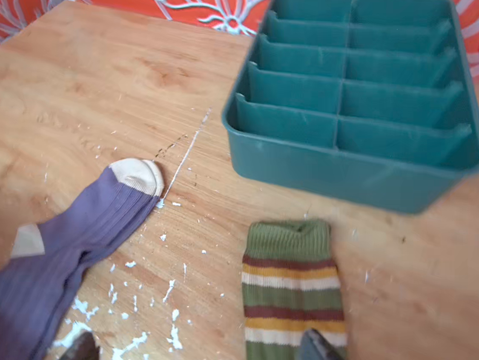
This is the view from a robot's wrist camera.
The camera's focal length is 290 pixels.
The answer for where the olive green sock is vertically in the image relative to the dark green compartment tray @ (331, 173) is down.
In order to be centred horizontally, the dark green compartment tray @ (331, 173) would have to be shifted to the left.
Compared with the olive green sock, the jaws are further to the left in the image.
